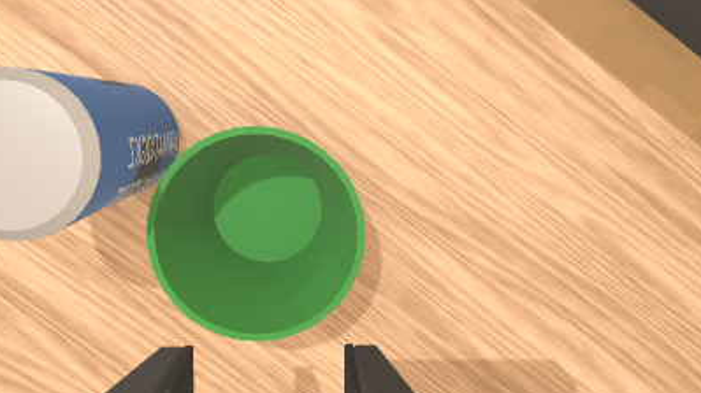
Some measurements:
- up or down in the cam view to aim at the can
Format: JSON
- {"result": "up"}
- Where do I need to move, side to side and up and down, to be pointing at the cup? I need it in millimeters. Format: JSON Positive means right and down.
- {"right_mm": -17, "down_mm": -2}
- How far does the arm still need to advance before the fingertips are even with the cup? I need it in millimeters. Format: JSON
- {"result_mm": 175}
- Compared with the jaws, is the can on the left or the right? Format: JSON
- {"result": "left"}
